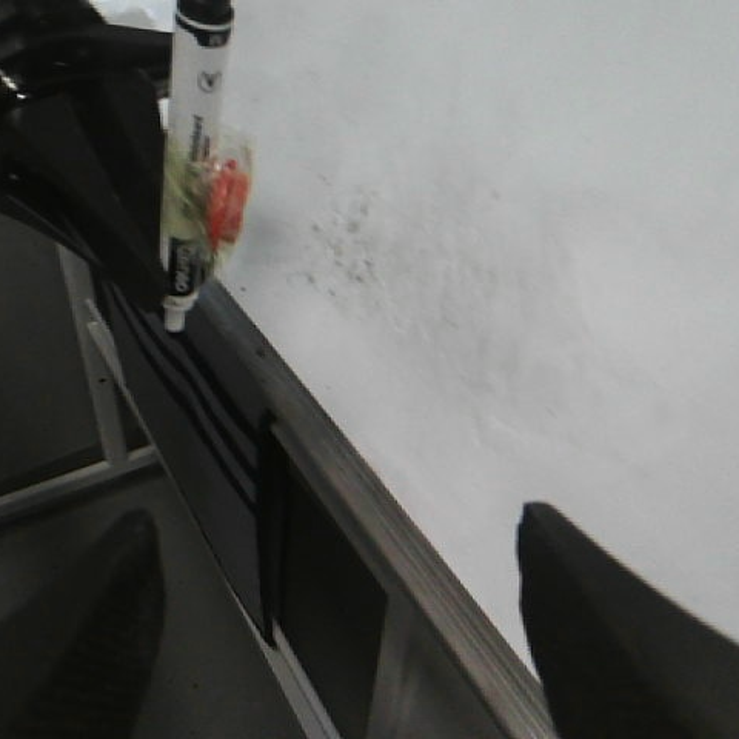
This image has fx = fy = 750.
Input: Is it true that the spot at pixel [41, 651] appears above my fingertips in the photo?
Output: No.
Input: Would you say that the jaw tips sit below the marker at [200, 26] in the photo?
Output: Yes.
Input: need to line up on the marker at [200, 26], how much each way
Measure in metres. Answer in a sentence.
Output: Relative to where the gripper currently aims, the marker at [200, 26] lies 0.035 metres left and 0.081 metres up.
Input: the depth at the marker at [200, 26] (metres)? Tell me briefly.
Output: The marker at [200, 26] is at a depth of 0.193 metres.
